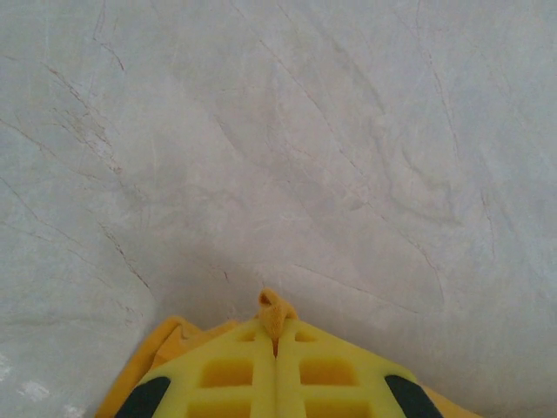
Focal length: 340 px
range the spot at (96, 116) to the spot at (245, 52) (m):
0.082
the spot at (96, 116) vs the spot at (425, 151) closest:
spot at (96, 116)
point-to-point distance the spot at (539, 54)–the spot at (134, 323) (m):
0.329
distance from the spot at (425, 151) to the spot at (97, 39) (m):
0.198
camera range to the spot at (97, 39) (m):
0.159
the spot at (245, 52)/the spot at (539, 54) closer to camera:
spot at (245, 52)
the spot at (134, 323) depth (from camera) (m):
0.172
the spot at (137, 103) camera depth (m):
0.166
